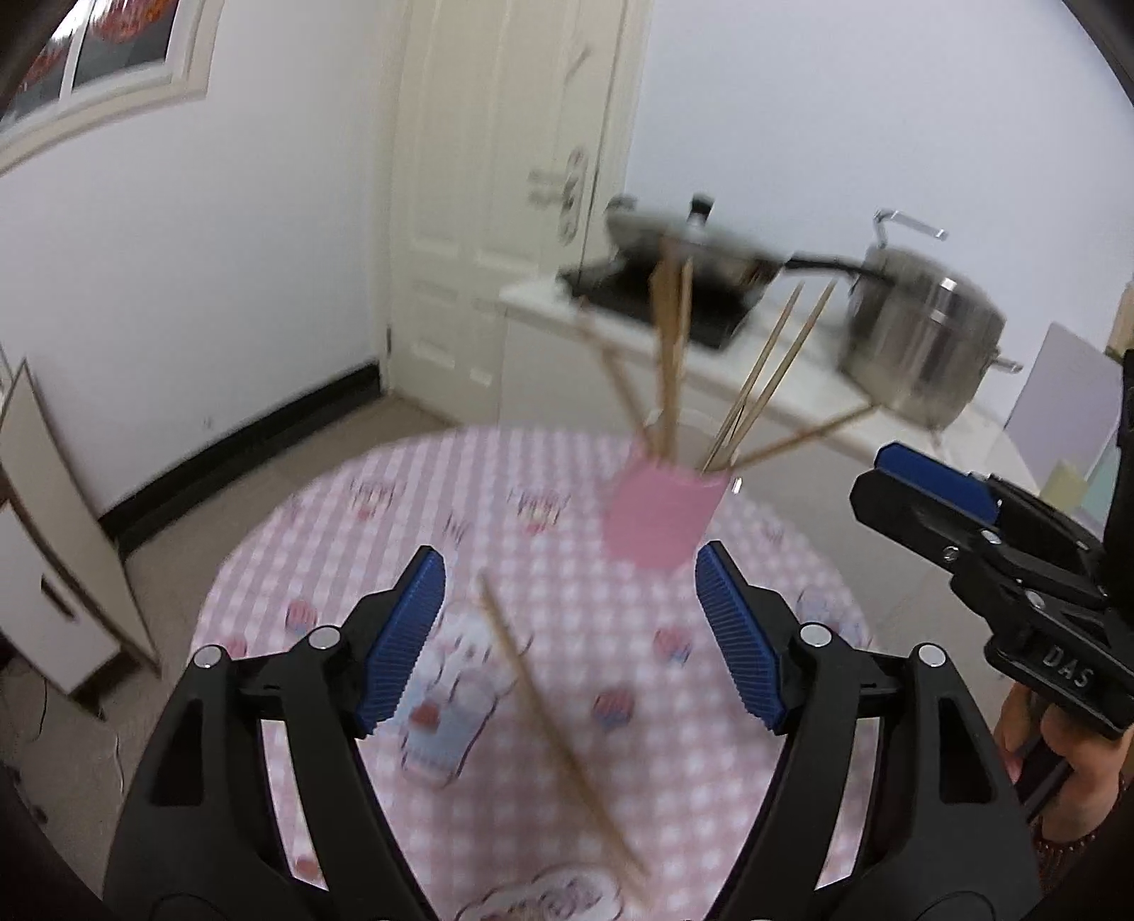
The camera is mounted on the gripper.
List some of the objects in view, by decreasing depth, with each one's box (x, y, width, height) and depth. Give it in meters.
white door: [391, 0, 234, 423]; 0.944 m
white cabinet: [500, 317, 433, 311]; 0.656 m
black stove: [559, 259, 197, 92]; 0.628 m
stainless steel pot: [605, 195, 280, 108]; 0.563 m
stainless steel pot: [841, 211, 182, 219]; 0.463 m
pink cup: [603, 441, 128, 129]; 0.309 m
wooden chopstick: [480, 572, 171, 320]; 0.209 m

